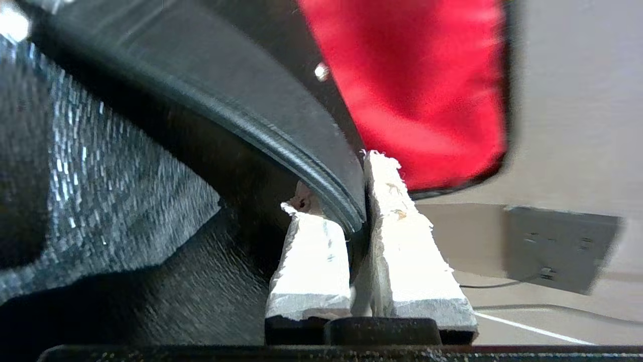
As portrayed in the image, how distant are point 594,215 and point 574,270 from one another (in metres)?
0.118

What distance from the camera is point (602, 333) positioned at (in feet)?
1.598

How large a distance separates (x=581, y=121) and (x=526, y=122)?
0.113 feet

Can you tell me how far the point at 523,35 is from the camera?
0.658 ft

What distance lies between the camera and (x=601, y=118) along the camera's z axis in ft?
0.735

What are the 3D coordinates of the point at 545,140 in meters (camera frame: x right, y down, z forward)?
(0.176, -0.035, 0.253)

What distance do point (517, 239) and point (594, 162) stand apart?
13.9 centimetres

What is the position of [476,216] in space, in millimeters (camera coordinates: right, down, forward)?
(172, 36, 360)

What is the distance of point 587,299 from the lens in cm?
42.2

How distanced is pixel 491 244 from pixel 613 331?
272mm

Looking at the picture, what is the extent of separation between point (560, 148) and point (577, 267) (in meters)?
0.203

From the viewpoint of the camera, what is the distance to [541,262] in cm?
38.7

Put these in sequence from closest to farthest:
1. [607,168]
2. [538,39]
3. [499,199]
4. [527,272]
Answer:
1. [538,39]
2. [607,168]
3. [499,199]
4. [527,272]

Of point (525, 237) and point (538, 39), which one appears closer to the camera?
point (538, 39)

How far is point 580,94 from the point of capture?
216 millimetres

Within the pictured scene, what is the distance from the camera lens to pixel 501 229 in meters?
0.362

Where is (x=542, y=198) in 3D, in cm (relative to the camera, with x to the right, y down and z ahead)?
(21.0, 1.3, 30.6)

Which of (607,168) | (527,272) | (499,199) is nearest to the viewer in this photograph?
(607,168)

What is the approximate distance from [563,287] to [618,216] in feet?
0.560

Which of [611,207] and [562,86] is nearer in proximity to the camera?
[562,86]

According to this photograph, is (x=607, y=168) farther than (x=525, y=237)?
No

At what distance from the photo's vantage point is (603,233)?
31.4cm

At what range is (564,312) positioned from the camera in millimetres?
477
